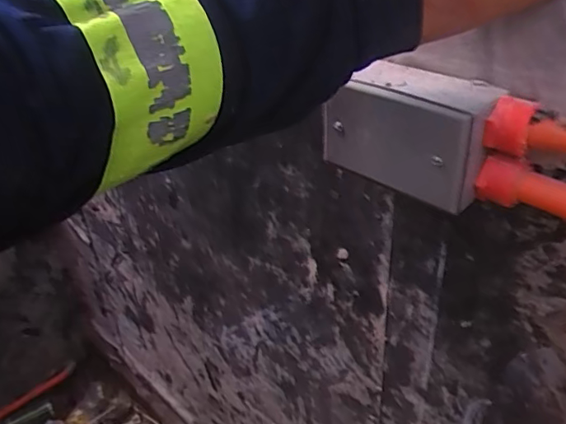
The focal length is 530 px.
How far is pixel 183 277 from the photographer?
873mm

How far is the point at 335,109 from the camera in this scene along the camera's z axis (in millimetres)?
382

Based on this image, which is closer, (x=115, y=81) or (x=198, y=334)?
(x=115, y=81)

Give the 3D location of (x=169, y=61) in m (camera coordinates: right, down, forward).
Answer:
(-0.044, -0.058, 0.205)

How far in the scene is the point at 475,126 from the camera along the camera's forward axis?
1.023 ft

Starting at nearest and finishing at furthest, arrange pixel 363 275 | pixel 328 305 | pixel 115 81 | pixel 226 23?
1. pixel 115 81
2. pixel 226 23
3. pixel 363 275
4. pixel 328 305

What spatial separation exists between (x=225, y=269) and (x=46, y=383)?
1.03 metres

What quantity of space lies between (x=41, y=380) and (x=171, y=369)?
599mm

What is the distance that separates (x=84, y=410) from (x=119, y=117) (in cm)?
139.3

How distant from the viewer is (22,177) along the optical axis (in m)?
0.18

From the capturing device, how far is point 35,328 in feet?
4.72

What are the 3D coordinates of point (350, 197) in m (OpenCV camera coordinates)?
(0.063, -0.014, 0.496)

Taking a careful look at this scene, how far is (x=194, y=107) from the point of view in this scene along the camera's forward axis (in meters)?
0.22

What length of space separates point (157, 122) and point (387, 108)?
18.3cm

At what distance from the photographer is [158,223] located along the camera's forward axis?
33.54 inches

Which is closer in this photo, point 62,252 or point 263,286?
point 263,286

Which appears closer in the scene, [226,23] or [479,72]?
[226,23]

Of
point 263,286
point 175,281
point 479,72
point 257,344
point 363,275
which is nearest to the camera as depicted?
point 479,72

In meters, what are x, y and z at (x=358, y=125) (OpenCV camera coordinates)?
(0.053, -0.061, 0.372)

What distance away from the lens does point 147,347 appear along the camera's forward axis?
1180 millimetres

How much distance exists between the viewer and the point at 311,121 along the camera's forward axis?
479 mm

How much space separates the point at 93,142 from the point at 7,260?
124.4 centimetres

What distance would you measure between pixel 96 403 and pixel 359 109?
4.308 feet
